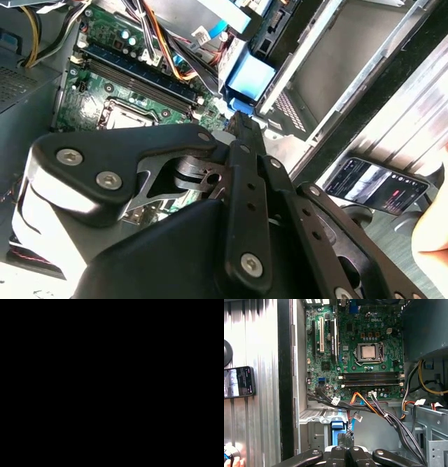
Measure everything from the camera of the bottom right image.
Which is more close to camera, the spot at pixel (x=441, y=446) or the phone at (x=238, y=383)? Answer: the spot at pixel (x=441, y=446)
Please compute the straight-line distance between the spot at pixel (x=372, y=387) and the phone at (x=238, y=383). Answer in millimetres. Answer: 353 millimetres
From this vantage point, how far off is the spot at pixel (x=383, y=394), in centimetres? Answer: 34.7 centimetres
